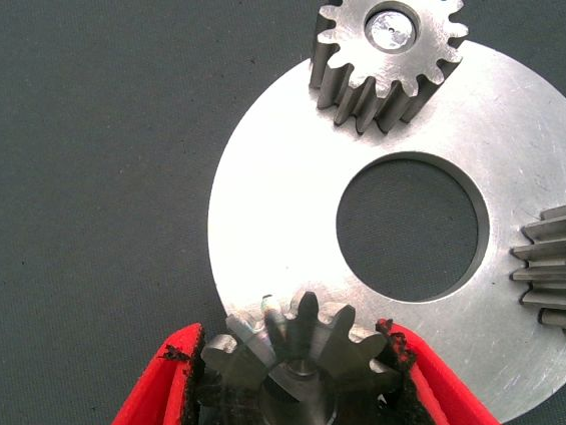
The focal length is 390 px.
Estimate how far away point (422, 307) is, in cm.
12.7
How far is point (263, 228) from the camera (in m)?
0.132
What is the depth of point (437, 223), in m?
0.137
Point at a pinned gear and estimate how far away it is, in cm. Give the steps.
Position in the image: (389, 55)
Edges: (312, 67), (455, 67)
Size in pixels = 455 - 312 = 143 px
Actual size ≈ 4.3 cm
Depth = focal length * actual size / size in pixels = 390 * 4.3 / 143 = 11.7 cm
